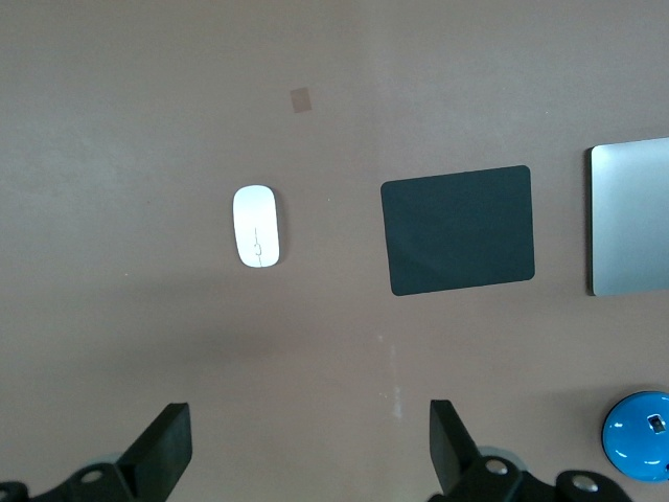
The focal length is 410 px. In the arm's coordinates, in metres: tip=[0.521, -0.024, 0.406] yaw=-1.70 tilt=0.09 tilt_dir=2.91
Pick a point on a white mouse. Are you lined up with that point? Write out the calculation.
White mouse: pixel (254, 204)
Going straight down, the gripper lands at: (332, 247)
Gap right in the image ≈ -0.105 m
Gap up in the image ≈ 0.064 m
Image right, in the arm's axes = (cos(yaw), sin(yaw)) = (cos(-1.70), sin(-1.70)) = (-0.129, -0.992)
Image up, in the arm's axes = (-sin(yaw), cos(yaw)) = (0.992, -0.129)
Move = gap right * image right + gap up * image up = -0.105 * (-0.129, -0.992) + 0.064 * (0.992, -0.129) = (0.077, 0.096) m
New position = tip + move = (0.521, -0.024) + (0.077, 0.096) = (0.598, 0.072) m
Distance to move = sqrt(0.077^2 + 0.096^2) = 0.123 m
Lined up (within 0.02 m)? 0.123 >= 0.02, so no
